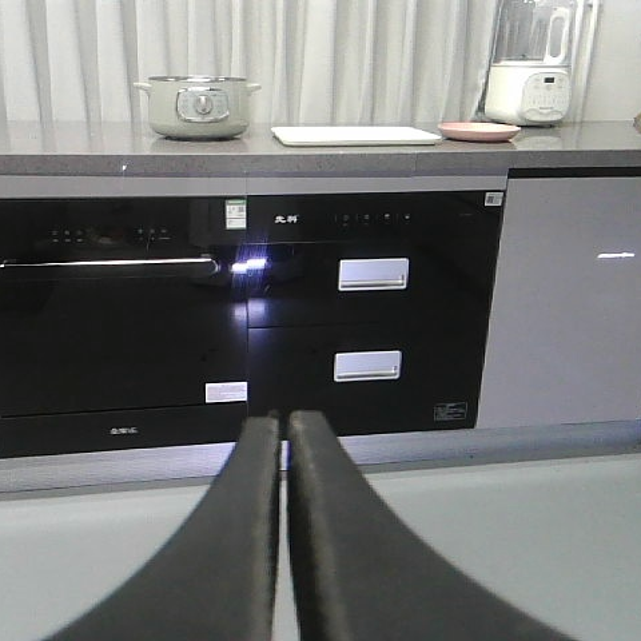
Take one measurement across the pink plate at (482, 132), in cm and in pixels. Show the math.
Physical size ≈ 18.0 cm
Edges: (441, 132), (518, 132)
Size in the image = 518 - 441 = 77 px
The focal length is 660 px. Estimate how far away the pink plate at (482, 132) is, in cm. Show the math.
Depth = focal length · physical size / size in the image = 660 · 18.0 / 77 = 154.3 cm
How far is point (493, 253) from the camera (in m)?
1.540
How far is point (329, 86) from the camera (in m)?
1.949
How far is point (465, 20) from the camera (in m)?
1.948
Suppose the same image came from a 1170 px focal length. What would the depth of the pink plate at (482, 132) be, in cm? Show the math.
Depth = focal length · physical size / size in the image = 1170 · 18.0 / 77 = 273.5 cm
